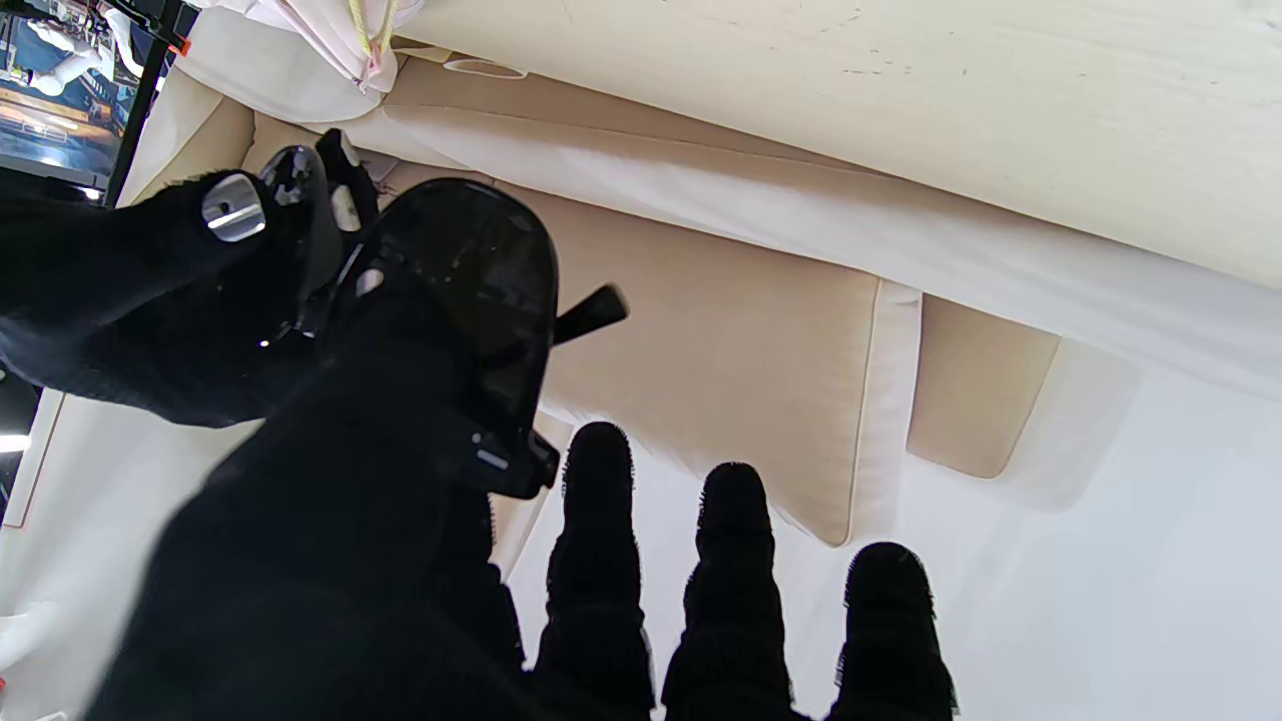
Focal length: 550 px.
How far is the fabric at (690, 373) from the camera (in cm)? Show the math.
Real size ≈ 20.3 cm
Edge pixels: (670, 458), (723, 240)
Size in the image = √((723 - 670)² + (458 - 240)²) = 224 px
Distance from the camera = focal length × real size / size in the image = 550 × 20.3 / 224 = 49.8 cm
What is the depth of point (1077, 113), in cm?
26.2
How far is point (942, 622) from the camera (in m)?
0.423
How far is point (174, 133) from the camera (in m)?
0.744
